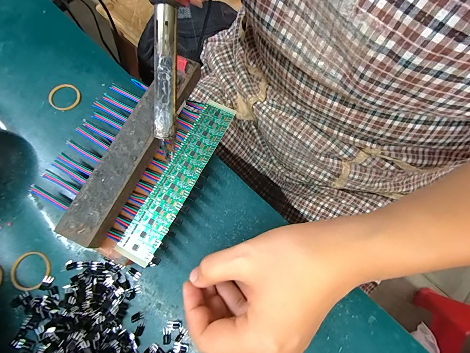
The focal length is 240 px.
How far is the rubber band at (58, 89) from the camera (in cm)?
25.7
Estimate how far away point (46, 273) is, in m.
0.207
